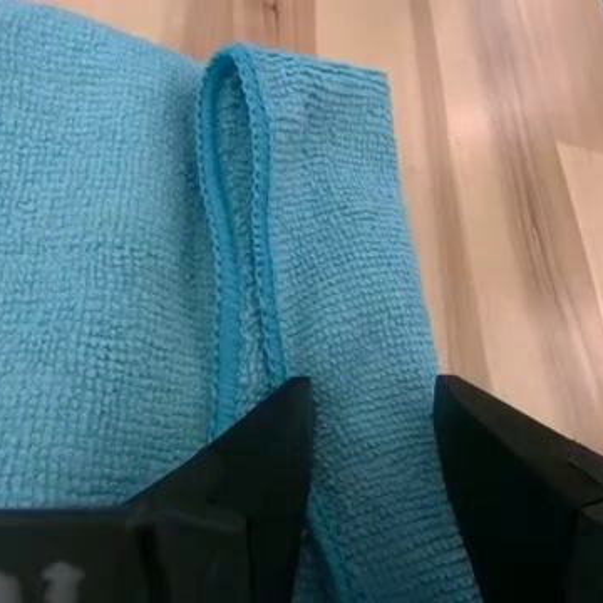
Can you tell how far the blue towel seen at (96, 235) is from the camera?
about 0.103 m

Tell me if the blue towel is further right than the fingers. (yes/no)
no

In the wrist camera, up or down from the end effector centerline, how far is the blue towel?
0.033 m up

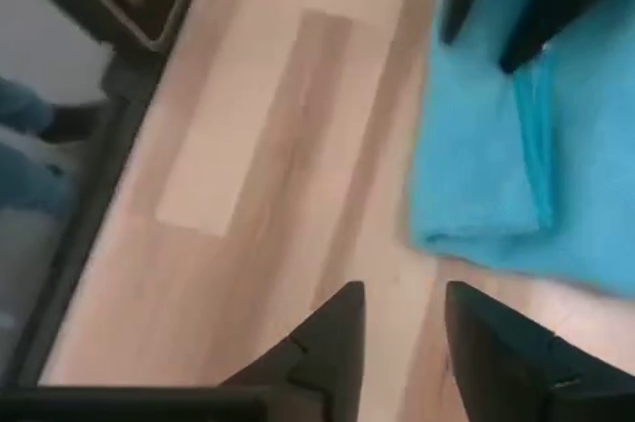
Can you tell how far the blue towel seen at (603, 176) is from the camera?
about 0.176 m

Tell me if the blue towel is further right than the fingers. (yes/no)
yes

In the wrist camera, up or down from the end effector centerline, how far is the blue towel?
0.011 m up

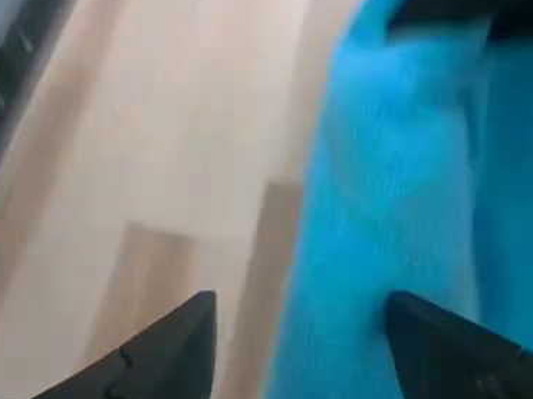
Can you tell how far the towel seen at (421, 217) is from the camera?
about 0.119 m

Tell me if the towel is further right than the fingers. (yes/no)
yes

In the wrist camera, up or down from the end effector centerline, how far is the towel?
0.016 m up

